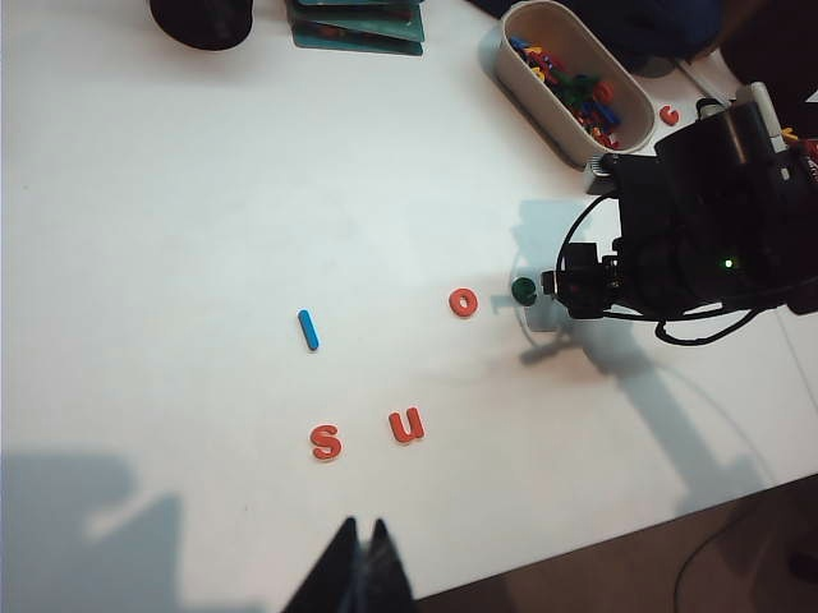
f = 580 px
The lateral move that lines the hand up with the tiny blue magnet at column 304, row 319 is 8.1 cm to the left.
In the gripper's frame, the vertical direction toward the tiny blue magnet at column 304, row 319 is down.
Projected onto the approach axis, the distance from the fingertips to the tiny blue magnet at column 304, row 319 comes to 31.3 cm.
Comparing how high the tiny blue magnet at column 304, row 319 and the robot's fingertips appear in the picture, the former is higher.
